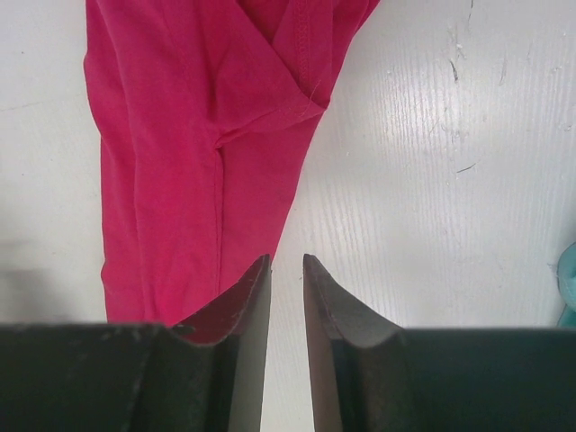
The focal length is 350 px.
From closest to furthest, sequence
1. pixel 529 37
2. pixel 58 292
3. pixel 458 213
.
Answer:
1. pixel 529 37
2. pixel 458 213
3. pixel 58 292

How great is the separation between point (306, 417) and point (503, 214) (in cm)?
29.8

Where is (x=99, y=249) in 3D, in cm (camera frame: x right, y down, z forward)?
(-18.7, 2.8, 34.3)

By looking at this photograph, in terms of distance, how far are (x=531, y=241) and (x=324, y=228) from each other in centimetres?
15.9

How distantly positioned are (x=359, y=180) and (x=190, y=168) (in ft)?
0.423

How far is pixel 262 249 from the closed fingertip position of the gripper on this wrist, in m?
0.148

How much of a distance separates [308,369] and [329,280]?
285 mm

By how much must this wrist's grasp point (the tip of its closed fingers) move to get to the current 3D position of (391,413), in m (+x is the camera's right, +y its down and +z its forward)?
(0.011, 0.000, -0.117)

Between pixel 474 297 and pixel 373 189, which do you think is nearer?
pixel 373 189

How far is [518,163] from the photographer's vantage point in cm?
24.5

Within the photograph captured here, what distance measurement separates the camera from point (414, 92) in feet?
0.780

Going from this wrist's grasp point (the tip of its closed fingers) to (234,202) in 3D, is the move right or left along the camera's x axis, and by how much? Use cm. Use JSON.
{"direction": "left", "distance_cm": 4.2}

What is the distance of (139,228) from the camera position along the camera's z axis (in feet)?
0.958

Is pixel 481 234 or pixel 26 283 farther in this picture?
pixel 26 283

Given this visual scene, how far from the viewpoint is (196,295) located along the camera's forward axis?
0.324m

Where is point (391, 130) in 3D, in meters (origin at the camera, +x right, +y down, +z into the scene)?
(0.074, -0.065, 0.251)

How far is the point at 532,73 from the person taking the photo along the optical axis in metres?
0.221

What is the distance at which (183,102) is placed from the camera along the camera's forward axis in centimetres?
24.1

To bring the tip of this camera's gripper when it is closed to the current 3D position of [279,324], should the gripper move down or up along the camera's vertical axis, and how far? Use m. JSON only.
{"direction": "down", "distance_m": 0.084}

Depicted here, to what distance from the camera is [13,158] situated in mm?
317

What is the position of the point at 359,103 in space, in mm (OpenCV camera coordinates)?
(50, -83, 247)

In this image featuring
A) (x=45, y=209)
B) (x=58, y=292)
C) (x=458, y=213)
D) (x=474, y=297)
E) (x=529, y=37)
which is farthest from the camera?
(x=58, y=292)

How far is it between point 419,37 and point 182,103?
0.164m

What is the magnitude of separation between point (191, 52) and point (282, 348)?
27.8cm

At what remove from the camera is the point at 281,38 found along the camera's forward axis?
0.688ft

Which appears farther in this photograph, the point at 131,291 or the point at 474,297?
the point at 131,291

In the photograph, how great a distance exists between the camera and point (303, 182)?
0.278 metres
